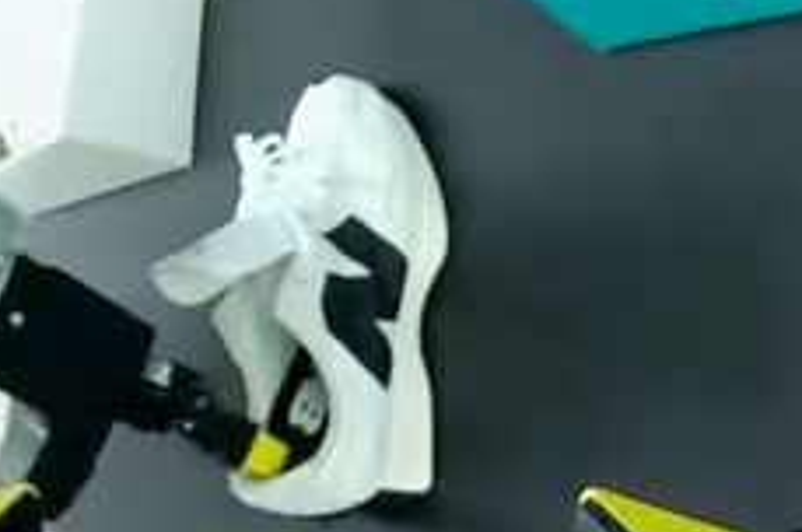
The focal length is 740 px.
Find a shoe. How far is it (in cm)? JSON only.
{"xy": [327, 257], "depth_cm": 43.7}
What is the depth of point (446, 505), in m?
0.442
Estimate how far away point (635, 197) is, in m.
0.387
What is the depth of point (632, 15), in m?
0.362
